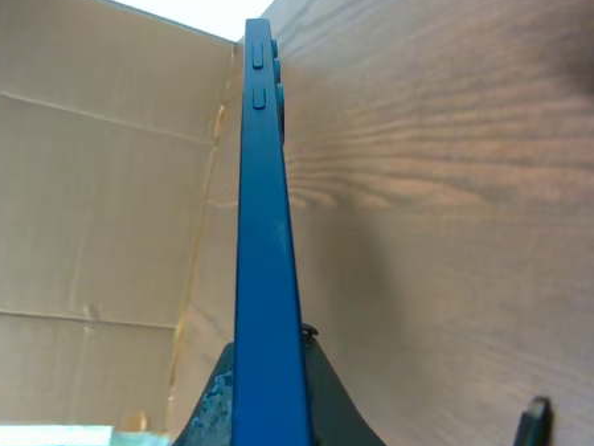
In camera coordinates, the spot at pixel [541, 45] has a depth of 9.5 in.
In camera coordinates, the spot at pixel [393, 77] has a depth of 14.1 in.
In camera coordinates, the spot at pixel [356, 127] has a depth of 15.6 in.
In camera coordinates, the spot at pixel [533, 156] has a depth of 9.2 in.
